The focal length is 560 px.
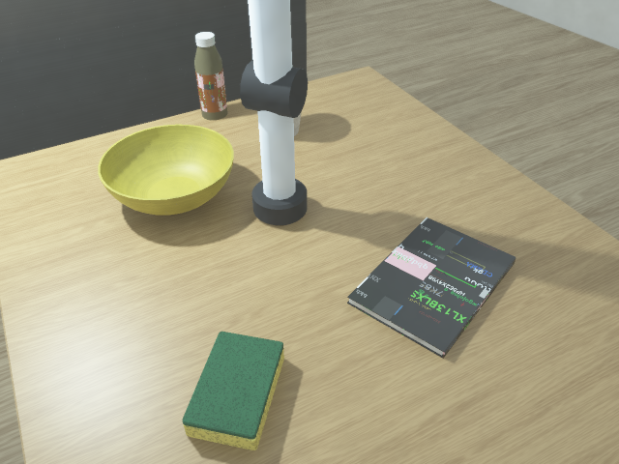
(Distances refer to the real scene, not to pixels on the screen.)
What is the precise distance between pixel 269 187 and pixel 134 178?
219 mm

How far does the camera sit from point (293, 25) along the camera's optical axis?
51.42 inches

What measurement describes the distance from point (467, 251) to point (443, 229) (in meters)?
0.047

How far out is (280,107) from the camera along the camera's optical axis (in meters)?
0.637

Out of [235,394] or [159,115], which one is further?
[159,115]

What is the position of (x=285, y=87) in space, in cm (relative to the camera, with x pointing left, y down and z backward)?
(2.6, -16.1, -62.3)

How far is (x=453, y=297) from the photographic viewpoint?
2.102 feet

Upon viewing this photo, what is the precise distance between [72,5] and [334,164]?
62.0cm

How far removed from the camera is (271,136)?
67.5cm

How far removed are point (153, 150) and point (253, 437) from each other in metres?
0.492

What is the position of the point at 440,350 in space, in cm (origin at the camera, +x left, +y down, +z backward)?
(-13.6, 12.3, -58.6)

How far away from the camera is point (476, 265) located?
26.73 inches

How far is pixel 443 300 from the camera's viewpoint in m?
0.637

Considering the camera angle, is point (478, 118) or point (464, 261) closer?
point (464, 261)

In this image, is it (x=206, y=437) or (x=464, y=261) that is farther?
(x=464, y=261)

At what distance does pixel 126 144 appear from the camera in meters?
0.809

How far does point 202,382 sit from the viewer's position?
21.17 inches
